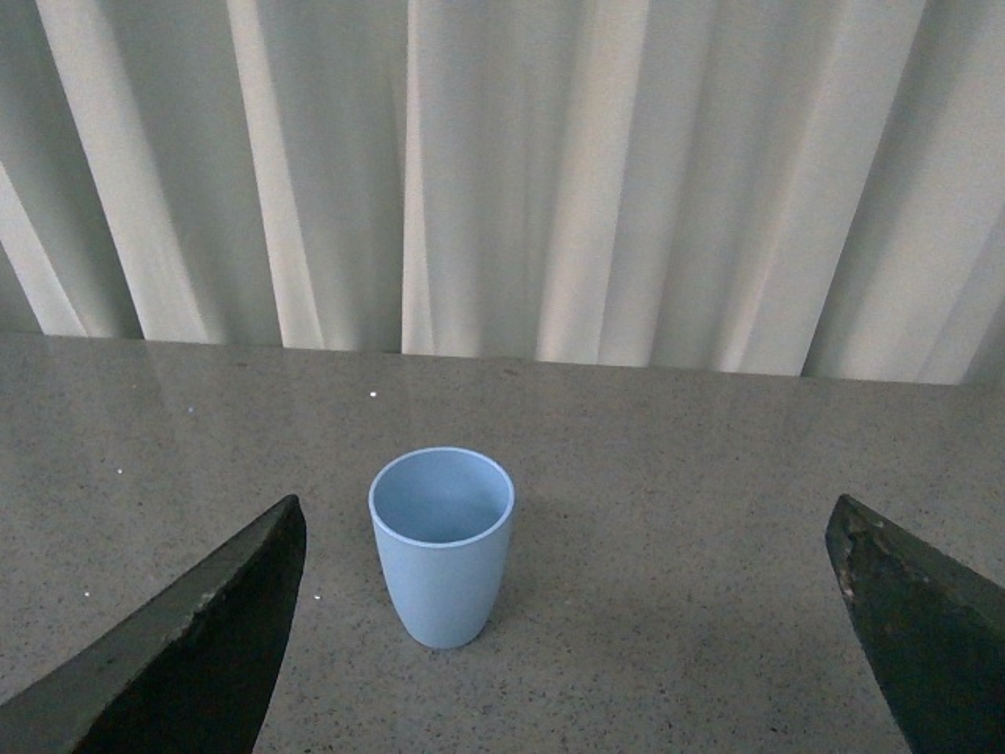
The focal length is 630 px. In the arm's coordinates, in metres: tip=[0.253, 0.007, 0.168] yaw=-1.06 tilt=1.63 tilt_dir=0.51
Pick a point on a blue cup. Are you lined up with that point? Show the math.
Blue cup: pixel (442, 501)
Spot straight below the gripper: below the picture
Error right in the picture ≈ -0.040 m
Error up in the picture ≈ 0.239 m
Picture right, in the arm's axes = (cos(yaw), sin(yaw)) = (cos(-1.06), sin(-1.06)) = (0.489, -0.872)
Picture up, in the arm's axes = (-sin(yaw), cos(yaw)) = (0.872, 0.489)
Move = error right × picture right + error up × picture up = -0.040 × (0.489, -0.872) + 0.239 × (0.872, 0.489) = (0.189, 0.152) m
Goal = tip + move = (0.253, 0.007) + (0.189, 0.152) = (0.442, 0.159) m
Distance to move = √(0.189² + 0.152²) = 0.243 m
Lined up (within 0.02 m)? 0.243 ≥ 0.02, so no
